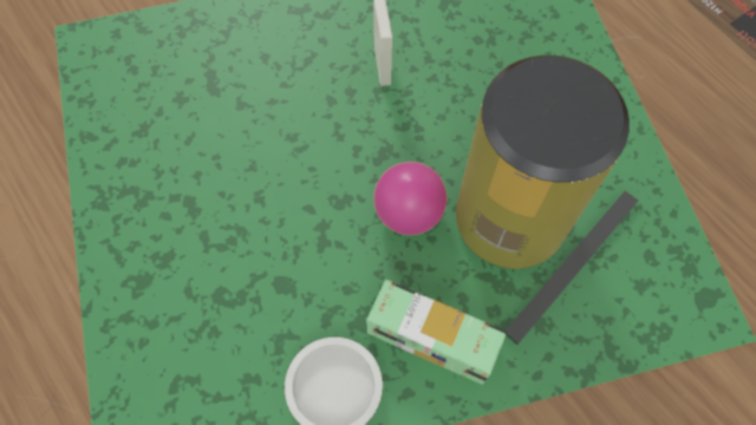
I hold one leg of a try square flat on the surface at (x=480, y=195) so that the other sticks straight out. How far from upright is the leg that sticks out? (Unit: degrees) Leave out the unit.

90

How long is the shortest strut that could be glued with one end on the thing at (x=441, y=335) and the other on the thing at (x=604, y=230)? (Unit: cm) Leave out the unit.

0.7

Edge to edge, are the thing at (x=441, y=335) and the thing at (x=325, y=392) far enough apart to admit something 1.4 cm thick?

no

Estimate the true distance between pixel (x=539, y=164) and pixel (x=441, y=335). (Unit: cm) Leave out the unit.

11.1

